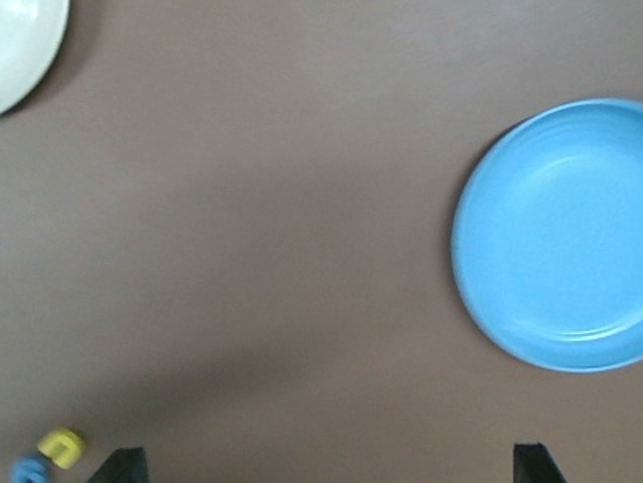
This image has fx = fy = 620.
Estimate how far from the lens pixel [533, 115] is. roughly 42.9 cm
Say the depth of pixel [69, 410]. roughly 49.3 cm
Where along the depth axis is pixel [154, 151], counting from the camera? roughly 44.8 cm
How far from the camera would you say pixel [72, 16] is? roughly 43.2 cm
Say the depth of pixel [603, 203]. roughly 43.6 cm
Estimate the camera's range to pixel [475, 235]. roughly 43.6 cm
What depth would a depth sensor at the camera report for pixel [191, 125]? roughly 44.3 cm
